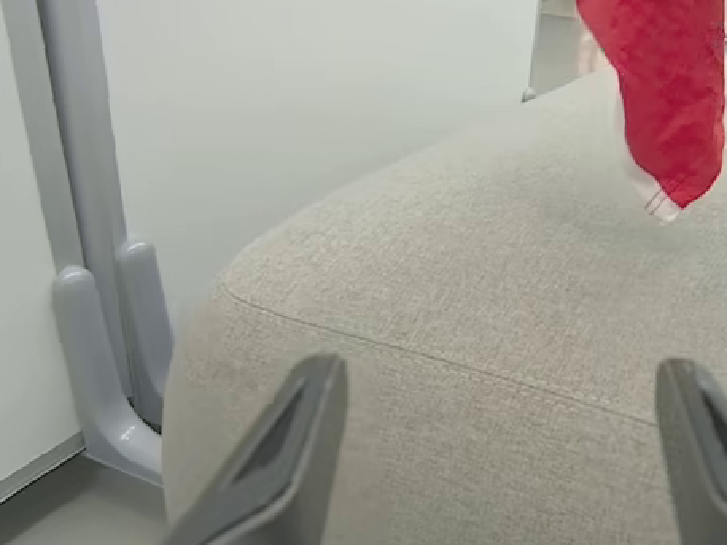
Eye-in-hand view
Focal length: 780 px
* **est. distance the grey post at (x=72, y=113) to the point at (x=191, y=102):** 129 millimeters
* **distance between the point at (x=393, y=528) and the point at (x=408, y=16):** 811 millimeters
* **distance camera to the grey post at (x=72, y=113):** 673 millimeters
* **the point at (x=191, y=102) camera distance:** 775 millimeters
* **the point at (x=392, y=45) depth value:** 1048 millimeters
